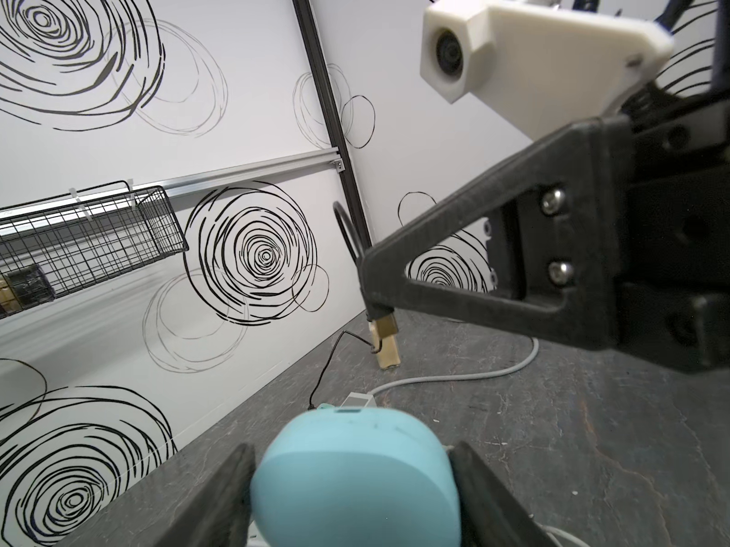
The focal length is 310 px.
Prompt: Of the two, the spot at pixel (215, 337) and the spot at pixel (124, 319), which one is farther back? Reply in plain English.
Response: Out of the spot at pixel (215, 337) and the spot at pixel (124, 319), the one further from the camera is the spot at pixel (215, 337).

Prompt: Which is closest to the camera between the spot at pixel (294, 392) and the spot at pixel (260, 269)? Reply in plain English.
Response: The nearer to the camera, of the spot at pixel (294, 392) and the spot at pixel (260, 269), is the spot at pixel (294, 392).

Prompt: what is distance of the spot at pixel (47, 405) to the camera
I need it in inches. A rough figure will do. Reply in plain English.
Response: Seen from the camera, the spot at pixel (47, 405) lies at a depth of 17 inches.

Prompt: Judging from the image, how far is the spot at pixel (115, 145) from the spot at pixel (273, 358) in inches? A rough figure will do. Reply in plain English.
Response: In the real scene, the spot at pixel (115, 145) and the spot at pixel (273, 358) are separated by 19 inches, point to point.

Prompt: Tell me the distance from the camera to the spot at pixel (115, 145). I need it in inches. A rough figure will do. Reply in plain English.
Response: As far as I can tell, the spot at pixel (115, 145) is 20 inches from the camera.

